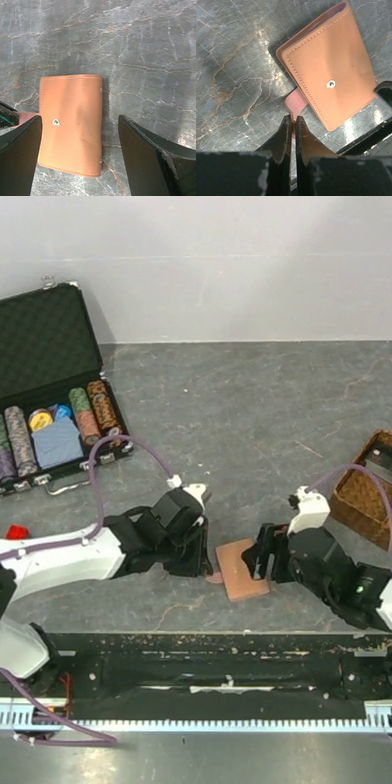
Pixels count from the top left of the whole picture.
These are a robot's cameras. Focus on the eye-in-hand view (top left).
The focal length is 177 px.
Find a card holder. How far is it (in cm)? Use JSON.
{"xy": [72, 122], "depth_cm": 18.8}
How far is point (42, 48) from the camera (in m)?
0.23
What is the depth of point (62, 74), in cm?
21.9
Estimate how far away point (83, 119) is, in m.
0.18
